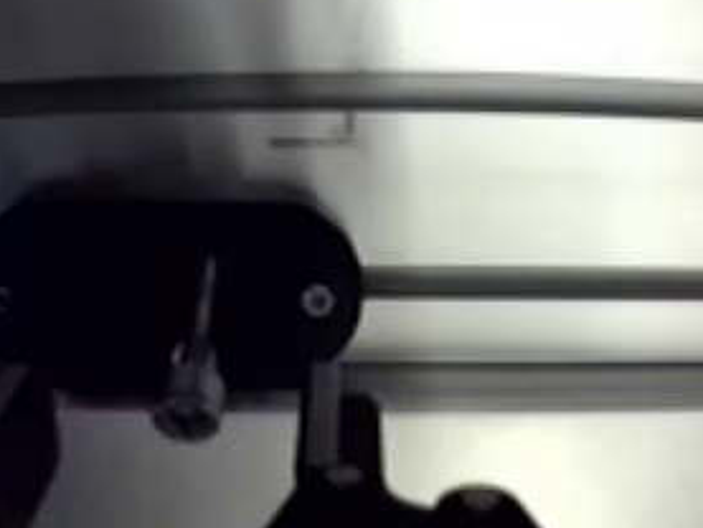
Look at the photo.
### Find the depth of the point at (559, 239). Report lengths in centimetres. Answer in a sentence.
I'd say 24.2 centimeters.

### I need to know which is nearer the camera, the point at (346, 448) or the point at (90, 445). Tell me briefly.
The point at (346, 448), I think.

### Depth of the point at (16, 21) from the viewer (centimetres)? Tell me briefly.
21.9 centimeters, roughly.

